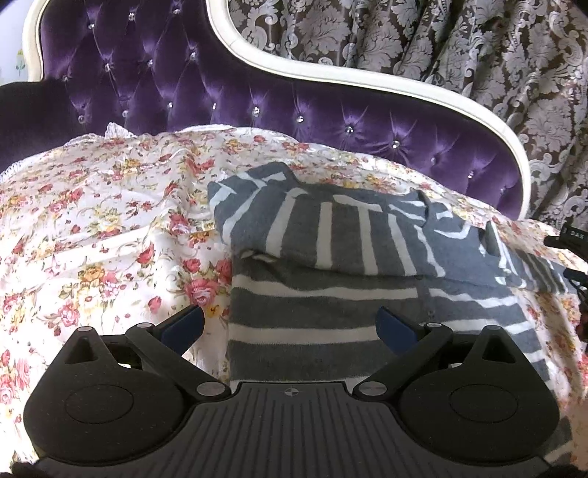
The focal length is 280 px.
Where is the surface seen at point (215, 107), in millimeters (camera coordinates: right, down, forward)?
(-155, -286, 500)

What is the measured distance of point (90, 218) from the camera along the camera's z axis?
24.1 cm

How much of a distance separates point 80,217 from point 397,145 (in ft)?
1.731

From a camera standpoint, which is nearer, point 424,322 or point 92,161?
point 424,322

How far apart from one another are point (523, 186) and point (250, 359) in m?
0.700

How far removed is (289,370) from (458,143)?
0.526 m

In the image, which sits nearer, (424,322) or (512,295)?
(424,322)

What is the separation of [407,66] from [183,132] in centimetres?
46.9

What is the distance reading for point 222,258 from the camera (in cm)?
22.3

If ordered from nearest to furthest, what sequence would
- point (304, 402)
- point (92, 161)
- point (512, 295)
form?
point (304, 402) → point (512, 295) → point (92, 161)

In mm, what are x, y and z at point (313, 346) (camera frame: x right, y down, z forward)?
(15, 67, 176)

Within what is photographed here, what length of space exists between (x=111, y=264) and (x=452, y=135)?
58.5cm

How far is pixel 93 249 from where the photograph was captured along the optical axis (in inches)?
8.29

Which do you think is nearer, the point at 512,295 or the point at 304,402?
the point at 304,402

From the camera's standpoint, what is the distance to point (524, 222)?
0.476 meters

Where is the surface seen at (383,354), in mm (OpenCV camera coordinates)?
(65, 76, 175)

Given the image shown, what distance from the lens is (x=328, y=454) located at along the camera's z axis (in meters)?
0.041

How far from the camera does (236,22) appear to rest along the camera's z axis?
17.13 inches

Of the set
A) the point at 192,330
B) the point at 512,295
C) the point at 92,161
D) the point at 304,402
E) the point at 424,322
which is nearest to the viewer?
the point at 304,402

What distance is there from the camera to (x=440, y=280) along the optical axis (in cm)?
24.5

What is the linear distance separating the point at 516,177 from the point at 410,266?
0.491 meters

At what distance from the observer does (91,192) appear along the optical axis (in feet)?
0.891

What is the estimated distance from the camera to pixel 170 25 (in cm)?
38.9
